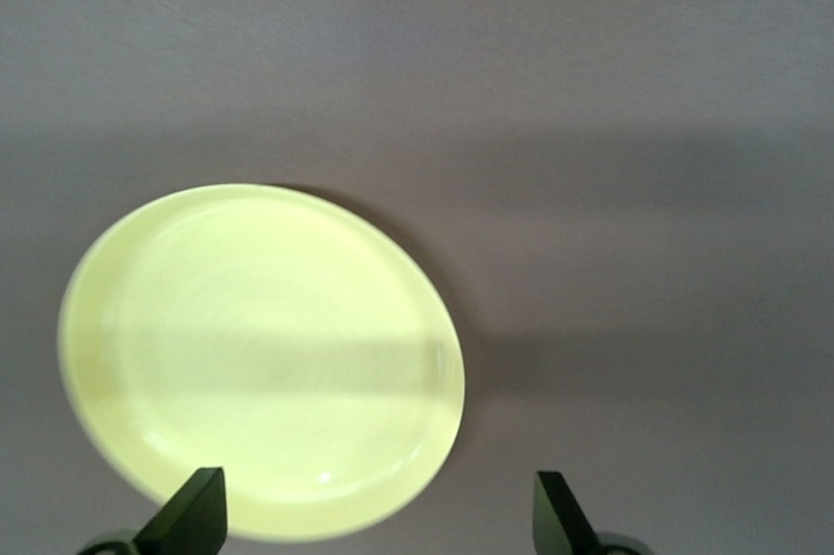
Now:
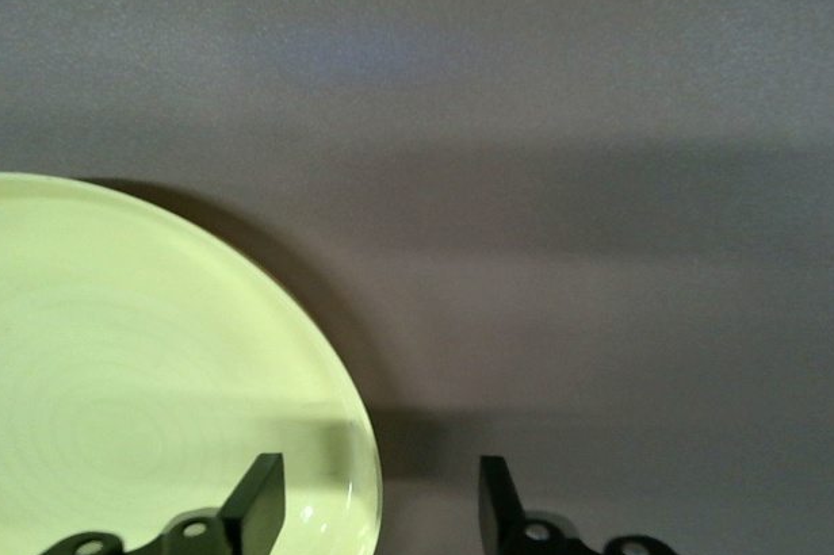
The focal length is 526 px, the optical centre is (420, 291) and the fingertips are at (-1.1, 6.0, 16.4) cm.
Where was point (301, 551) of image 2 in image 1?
[403, 437]
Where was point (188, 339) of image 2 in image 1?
[332, 289]
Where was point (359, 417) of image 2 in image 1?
[450, 341]
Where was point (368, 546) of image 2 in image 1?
[451, 432]
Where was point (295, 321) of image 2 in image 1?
[410, 276]
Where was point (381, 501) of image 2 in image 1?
[462, 400]
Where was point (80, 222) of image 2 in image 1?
[266, 212]
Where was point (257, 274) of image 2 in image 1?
[386, 243]
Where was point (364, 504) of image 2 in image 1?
[449, 402]
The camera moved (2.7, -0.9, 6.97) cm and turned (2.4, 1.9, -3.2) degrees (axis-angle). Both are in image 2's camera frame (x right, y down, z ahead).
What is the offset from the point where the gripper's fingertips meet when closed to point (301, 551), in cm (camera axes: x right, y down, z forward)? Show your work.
Match in image 1: (403, 437)
Lens distortion: small
Corrected for the turn = (403, 437) rotated by (-2.4, -1.9, 3.2) degrees = (376, 460)
Shift in y = 460 - 551 = -91 px
Pixels from centre = 460 - 291 = 169 px
Depth = (focal length · move down - pixels from centre · move ahead) / shift = (526 · (-0.9) - 169 · 6.97) / (-91) = (-473.4 - 1177.93) / (-91) = -1651.33 / (-91) = 18.1 cm
Right of the camera = (x - centre x) · depth / focal length = (301 - 420) · 18.1 / 526 = -4.1 cm
Down from the camera = (y - centre y) · depth / focal length = (551 - 291) · 18.1 / 526 = 8.9 cm
From the fingertips = (right, down, depth) - fingertips = (-4.1, 8.9, 18.1) - (-1.1, 6.0, 16.4) = (-3.0, 2.9, 1.7) cm
Would the fingertips close on that exact spot? no
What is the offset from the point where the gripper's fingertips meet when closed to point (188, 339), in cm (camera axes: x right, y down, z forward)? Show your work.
Match in image 1: (332, 289)
Lens distortion: small
Corrected for the turn = (332, 289) rotated by (-2.4, -1.9, 3.2) degrees = (314, 306)
Shift in x = 314 - 188 = 126 px
Pixels from centre = 314 - 420 = -106 px
Depth = (focal length · move right - pixels from centre · move ahead) / shift = (526 · 2.7 - (-106) · 6.97) / 126 = (1420.2 - (-738.82)) / 126 = 2159.02 / 126 = 17.1 cm
Right of the camera = (x - centre x) · depth / focal length = (188 - 420) · 17.1 / 526 = -7.5 cm
Down from the camera = (y - centre y) · depth / focal length = (339 - 291) · 17.1 / 526 = 1.6 cm
From the fingertips = (right, down, depth) - fingertips = (-7.5, 1.6, 17.1) - (-1.1, 6.0, 16.4) = (-6.4, -4.4, 0.7) cm
Would the fingertips close on that exact spot? no
